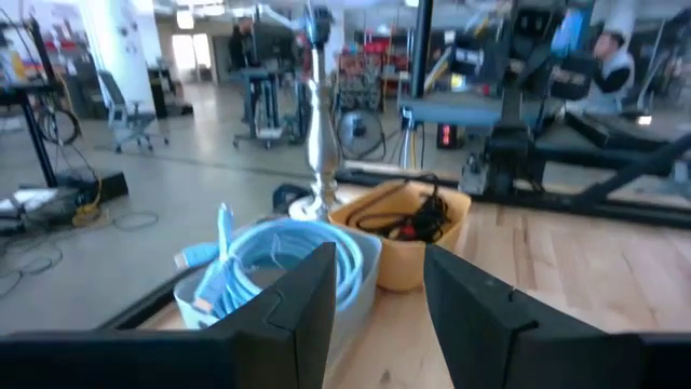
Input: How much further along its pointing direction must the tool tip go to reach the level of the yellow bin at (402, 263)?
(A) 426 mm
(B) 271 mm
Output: B
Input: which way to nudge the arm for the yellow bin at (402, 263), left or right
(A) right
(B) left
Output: A
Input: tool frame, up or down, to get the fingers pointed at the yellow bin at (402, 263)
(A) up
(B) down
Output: B
